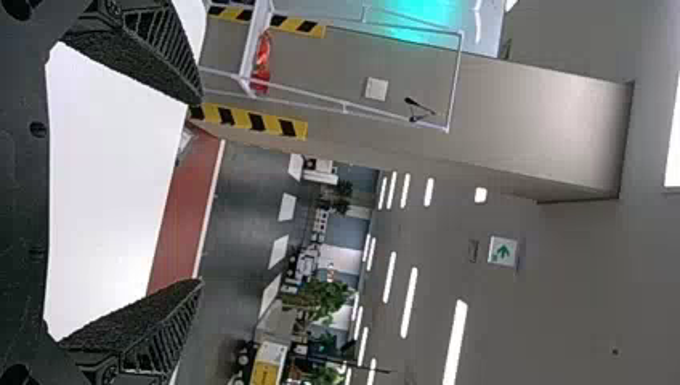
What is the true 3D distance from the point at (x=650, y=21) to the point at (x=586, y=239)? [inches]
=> around 54.1 in
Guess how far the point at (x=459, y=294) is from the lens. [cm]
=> around 419.6 cm
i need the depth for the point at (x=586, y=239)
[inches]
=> around 87.9 in
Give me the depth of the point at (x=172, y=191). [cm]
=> around 234.5 cm
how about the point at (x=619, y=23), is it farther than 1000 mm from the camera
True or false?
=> true
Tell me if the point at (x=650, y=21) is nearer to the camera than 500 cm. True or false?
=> true
